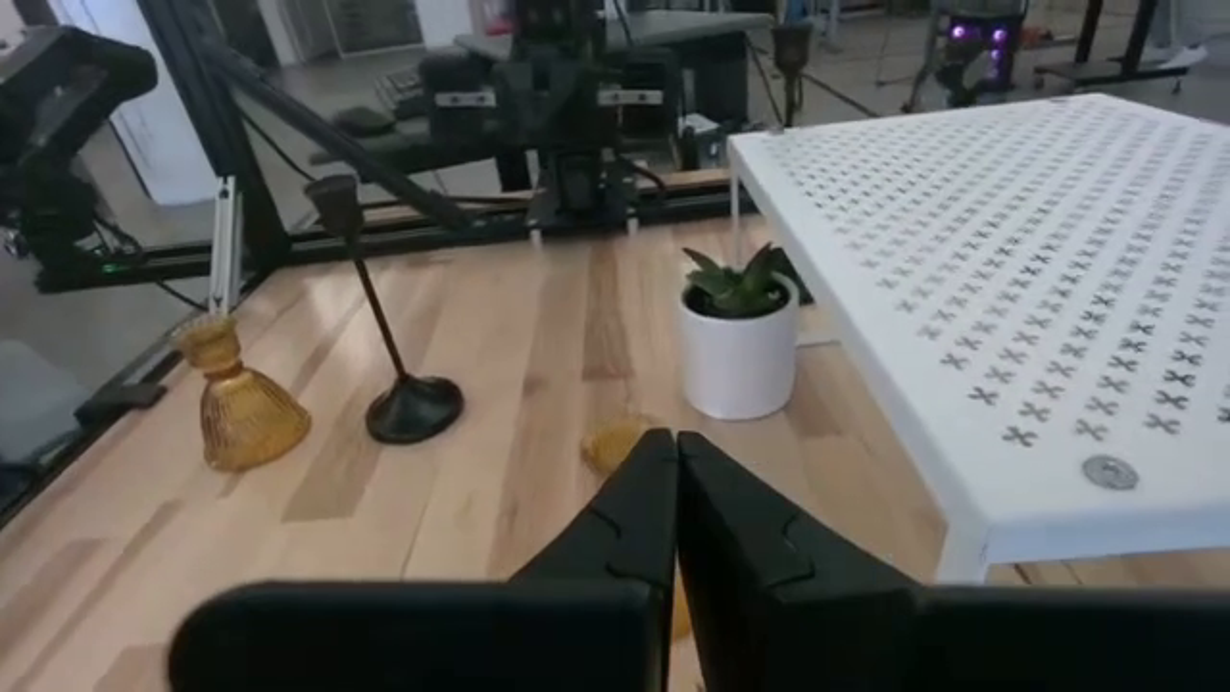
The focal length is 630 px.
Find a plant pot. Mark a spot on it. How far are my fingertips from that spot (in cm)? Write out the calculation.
Where the fingertips would meet: pixel (676, 456), depth: about 10.9 cm
Plant pot: pixel (737, 354), depth: about 36.9 cm
Forward = object depth - fingertip depth = 36.9 - 10.9 = 26.0 cm
Right of the fingertips: about 6.1 cm
Down from the fingertips: about -1.6 cm
Straight-line distance = sqrt(forward^2 + right^2 + down^2) = sqrt(26.0^2 + 6.1^2 + (-1.6)^2) = 26.8 cm
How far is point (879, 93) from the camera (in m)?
3.655
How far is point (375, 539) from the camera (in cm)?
34.3
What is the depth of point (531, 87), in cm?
43.2
